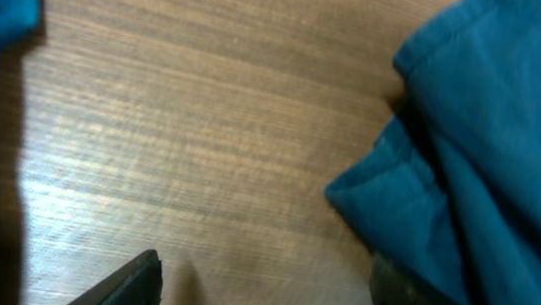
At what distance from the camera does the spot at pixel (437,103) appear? 13 centimetres
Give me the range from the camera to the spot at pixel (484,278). 12 centimetres
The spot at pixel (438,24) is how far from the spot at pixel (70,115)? 15 centimetres
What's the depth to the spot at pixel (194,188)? 13 centimetres
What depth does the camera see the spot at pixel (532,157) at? 12 centimetres
